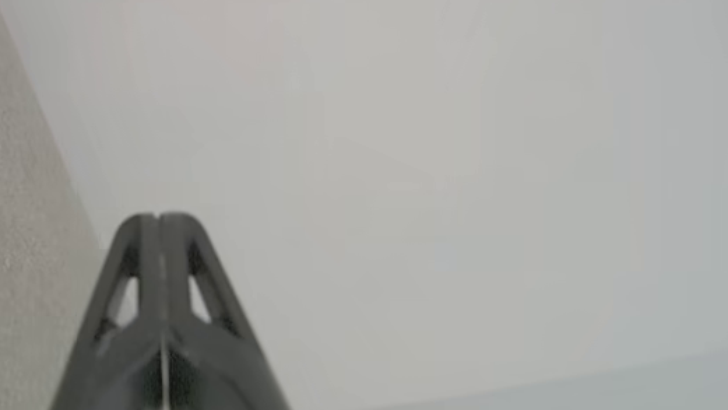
The distance from the camera to the surface at [579, 101] is 690 millimeters.
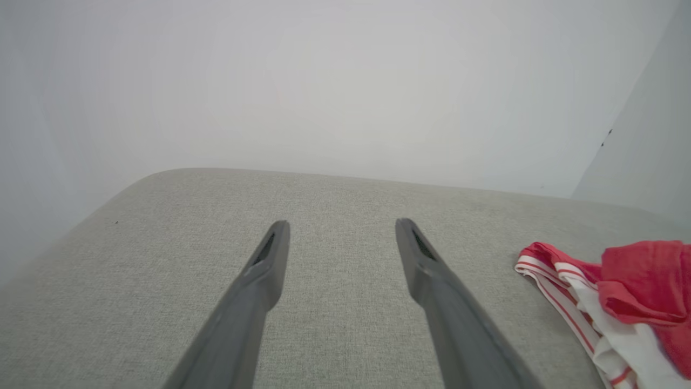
The distance from the camera to the surface at [277, 229] is 96 millimeters.
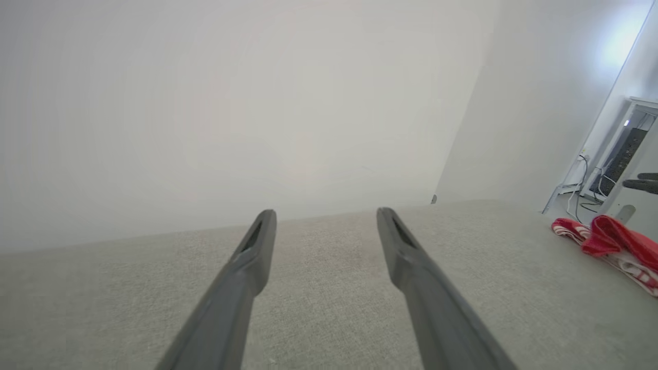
The distance from the camera to the surface at [380, 265] is 285 millimeters.
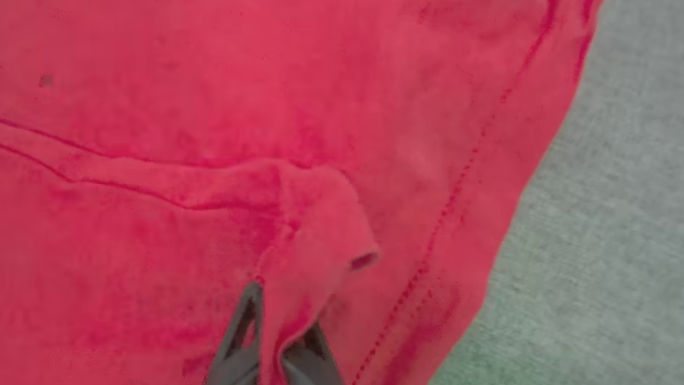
The distance from the camera to the surface at [126, 237] is 110 millimeters.
